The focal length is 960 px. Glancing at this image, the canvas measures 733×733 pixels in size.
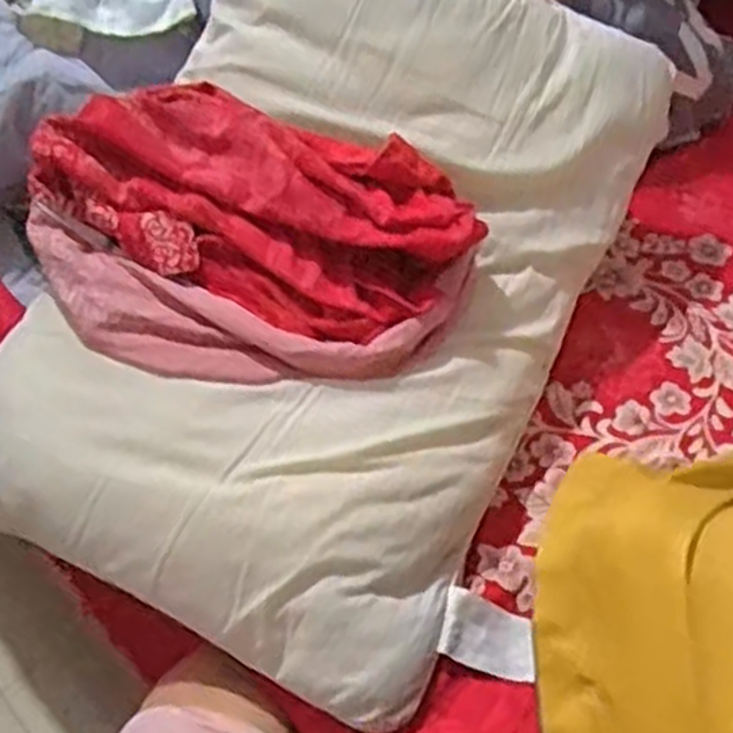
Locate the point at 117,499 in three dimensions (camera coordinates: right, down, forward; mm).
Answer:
(-178, 94, 691)

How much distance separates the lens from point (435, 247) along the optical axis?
2.427ft

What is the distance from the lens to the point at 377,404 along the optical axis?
71.0cm

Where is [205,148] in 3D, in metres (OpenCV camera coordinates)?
(-0.126, -0.171, 0.744)

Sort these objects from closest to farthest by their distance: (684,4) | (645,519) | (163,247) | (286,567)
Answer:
(645,519) → (286,567) → (163,247) → (684,4)

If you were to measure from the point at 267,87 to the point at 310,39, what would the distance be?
0.178 feet

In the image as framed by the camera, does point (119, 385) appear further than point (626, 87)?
No

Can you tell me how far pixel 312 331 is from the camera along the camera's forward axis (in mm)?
743

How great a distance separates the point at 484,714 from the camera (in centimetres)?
66.8

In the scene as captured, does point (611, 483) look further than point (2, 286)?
No

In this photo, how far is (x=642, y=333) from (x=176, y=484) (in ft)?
1.508

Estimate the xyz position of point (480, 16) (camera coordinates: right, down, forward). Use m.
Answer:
(0.096, -0.294, 0.799)

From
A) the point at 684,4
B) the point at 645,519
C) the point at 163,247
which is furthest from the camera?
the point at 684,4

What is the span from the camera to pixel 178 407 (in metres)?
0.688

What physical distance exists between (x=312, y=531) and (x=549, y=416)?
0.890ft

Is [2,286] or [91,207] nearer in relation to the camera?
[91,207]

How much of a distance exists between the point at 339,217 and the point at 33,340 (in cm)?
25.4

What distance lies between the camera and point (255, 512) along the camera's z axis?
0.664m

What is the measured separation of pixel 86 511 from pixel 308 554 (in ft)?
0.546

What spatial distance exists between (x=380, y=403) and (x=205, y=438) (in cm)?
12.9

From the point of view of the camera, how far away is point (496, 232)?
782mm

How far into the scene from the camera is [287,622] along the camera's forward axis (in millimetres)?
655

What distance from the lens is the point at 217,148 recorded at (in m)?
0.744
